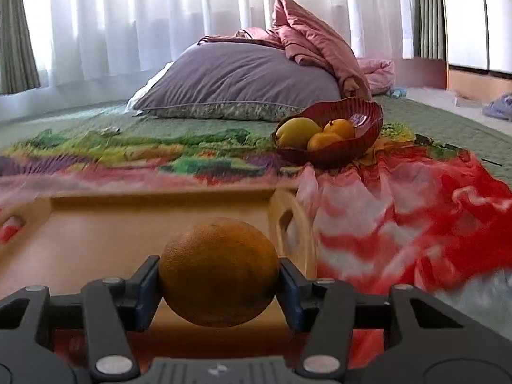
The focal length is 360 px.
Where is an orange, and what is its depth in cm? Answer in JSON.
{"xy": [219, 270], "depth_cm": 11.7}
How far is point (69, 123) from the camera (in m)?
1.32
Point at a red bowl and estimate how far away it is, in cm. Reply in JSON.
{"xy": [341, 156], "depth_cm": 56.6}
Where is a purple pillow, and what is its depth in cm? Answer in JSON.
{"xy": [217, 79], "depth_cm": 107.5}
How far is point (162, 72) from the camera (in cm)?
126.7
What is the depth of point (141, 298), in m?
0.10
